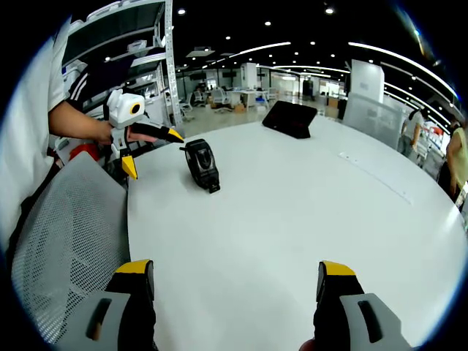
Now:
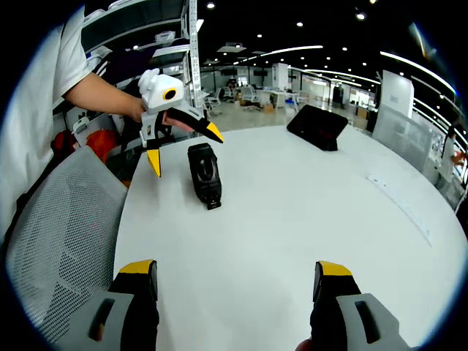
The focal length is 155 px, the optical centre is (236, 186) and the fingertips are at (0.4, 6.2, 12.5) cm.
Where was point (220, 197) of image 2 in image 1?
[218, 182]
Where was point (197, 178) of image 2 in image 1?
[198, 166]
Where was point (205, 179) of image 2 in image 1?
[205, 167]
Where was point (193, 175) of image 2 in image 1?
[192, 167]
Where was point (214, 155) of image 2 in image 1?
[209, 147]
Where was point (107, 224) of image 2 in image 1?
[112, 226]
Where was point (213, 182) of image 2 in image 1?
[211, 170]
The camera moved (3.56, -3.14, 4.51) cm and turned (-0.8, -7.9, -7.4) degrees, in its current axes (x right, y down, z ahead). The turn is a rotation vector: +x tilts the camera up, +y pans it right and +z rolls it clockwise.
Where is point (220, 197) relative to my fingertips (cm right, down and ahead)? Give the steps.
In image 1: (218, 182)
Lens distortion: small
Without the rotation = (218, 182) rotated by (0.8, 7.9, 7.4) degrees = (240, 179)
Parallax in x = 240 - 220 = 20 px
Pixels from centre = 240 - 236 = 4 px
Depth = (focal length × move right - pixels from centre × move ahead) / parallax = (155 × 3.56 - 4 × 4.51) / 20 = (551.8 - 18.04) / 20 = 533.76 / 20 = 26.7 cm
Right of the camera = (x - centre x) × depth / focal length = (220 - 236) × 26.7 / 155 = -2.8 cm
Down from the camera = (y - centre y) × depth / focal length = (197 - 186) × 26.7 / 155 = 1.9 cm
From the fingertips = (right, down, depth) - fingertips = (-2.8, 1.9, 26.7) - (0.4, 6.2, 12.5) = (-3.2, -4.3, 14.2) cm
Would the fingertips close on that exact spot? no
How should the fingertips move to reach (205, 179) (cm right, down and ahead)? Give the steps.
In image 1: (205, 167)
Lens distortion: small
Without the rotation = (205, 167) rotated by (0.8, 7.9, 7.4) degrees = (229, 163)
Parallax in x = 229 - 205 = 24 px
Pixels from centre = 229 - 236 = -7 px
Depth = (focal length × move right - pixels from centre × move ahead) / parallax = (155 × 3.56 - (-7) × 4.51) / 24 = (551.8 - (-31.57)) / 24 = 583.37 / 24 = 24.3 cm
Right of the camera = (x - centre x) × depth / focal length = (205 - 236) × 24.3 / 155 = -4.9 cm
Down from the camera = (y - centre y) × depth / focal length = (179 - 186) × 24.3 / 155 = -1.1 cm
From the fingertips = (right, down, depth) - fingertips = (-4.9, -1.1, 24.3) - (0.4, 6.2, 12.5) = (-5.3, -7.3, 11.8) cm
Would the fingertips close on that exact spot? no
